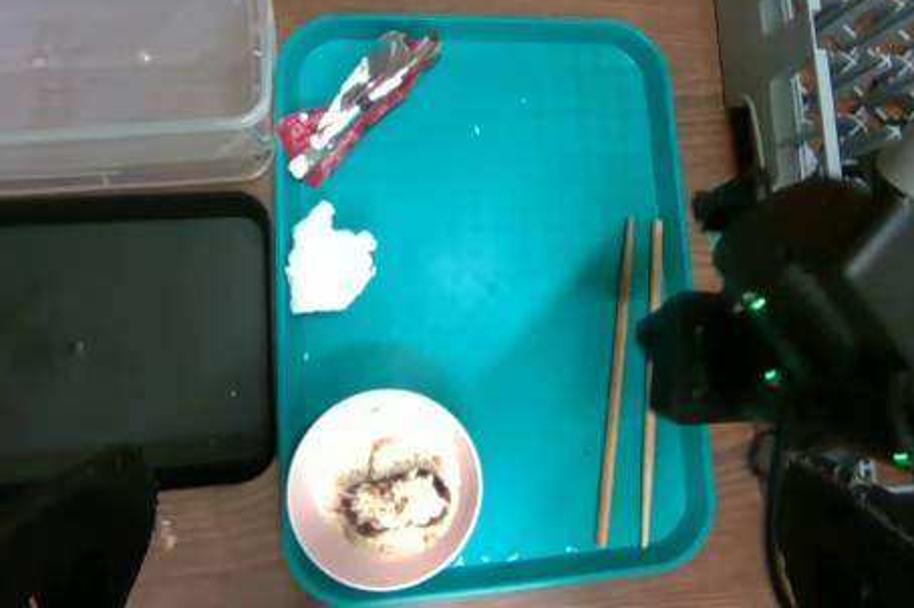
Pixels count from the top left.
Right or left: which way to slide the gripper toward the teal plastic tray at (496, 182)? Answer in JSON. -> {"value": "right"}
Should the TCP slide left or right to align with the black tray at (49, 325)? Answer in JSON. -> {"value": "left"}
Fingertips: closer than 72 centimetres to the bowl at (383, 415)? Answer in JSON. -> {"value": true}
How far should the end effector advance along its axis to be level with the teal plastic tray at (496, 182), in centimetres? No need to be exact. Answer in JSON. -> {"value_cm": 40}
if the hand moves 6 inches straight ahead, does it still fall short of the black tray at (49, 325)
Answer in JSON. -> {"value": true}
